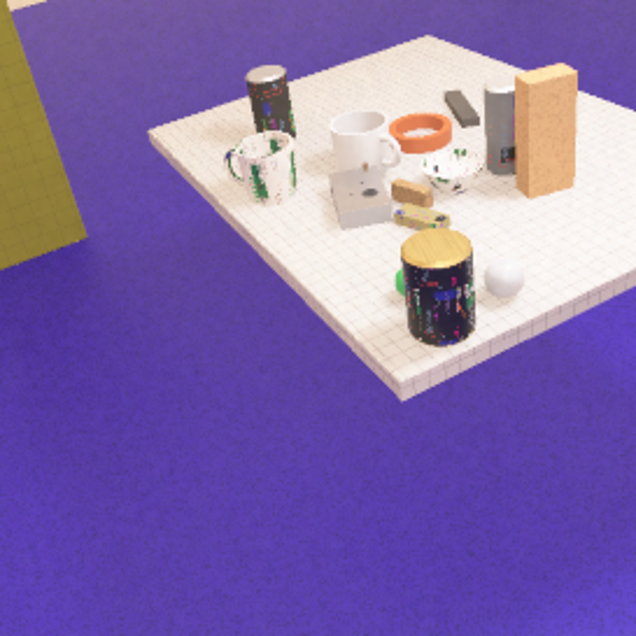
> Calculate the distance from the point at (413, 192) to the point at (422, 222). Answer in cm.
Approximately 6.7 centimetres
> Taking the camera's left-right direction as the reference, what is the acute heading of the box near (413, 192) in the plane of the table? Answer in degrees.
Approximately 45°
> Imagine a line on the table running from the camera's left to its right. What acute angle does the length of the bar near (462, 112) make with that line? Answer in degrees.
Approximately 83°
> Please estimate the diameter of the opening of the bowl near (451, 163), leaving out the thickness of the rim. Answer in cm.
Approximately 8.2 centimetres
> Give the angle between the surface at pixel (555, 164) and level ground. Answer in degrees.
Approximately 90°
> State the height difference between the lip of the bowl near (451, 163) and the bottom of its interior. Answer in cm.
Approximately 3.5 centimetres
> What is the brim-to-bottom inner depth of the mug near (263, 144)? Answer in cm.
Approximately 7.5 centimetres
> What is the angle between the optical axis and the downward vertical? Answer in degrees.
Approximately 53°
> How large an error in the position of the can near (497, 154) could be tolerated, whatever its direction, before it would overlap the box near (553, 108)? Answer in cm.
Approximately 3.2 centimetres
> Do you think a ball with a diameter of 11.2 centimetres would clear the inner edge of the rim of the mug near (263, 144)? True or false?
False
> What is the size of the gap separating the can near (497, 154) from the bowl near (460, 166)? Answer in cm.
Approximately 1.9 centimetres
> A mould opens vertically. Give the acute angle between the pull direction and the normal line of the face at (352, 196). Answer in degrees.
Approximately 2°
